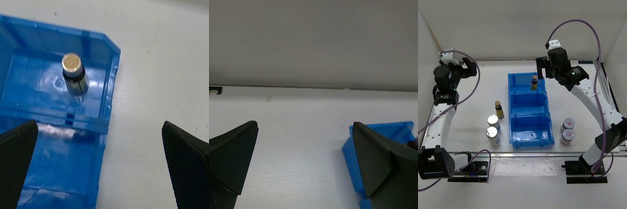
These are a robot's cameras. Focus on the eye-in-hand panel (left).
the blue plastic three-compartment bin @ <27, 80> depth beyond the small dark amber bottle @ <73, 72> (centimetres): 14.2
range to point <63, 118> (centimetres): 33.2
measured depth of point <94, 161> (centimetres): 39.1
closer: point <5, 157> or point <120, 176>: point <5, 157>
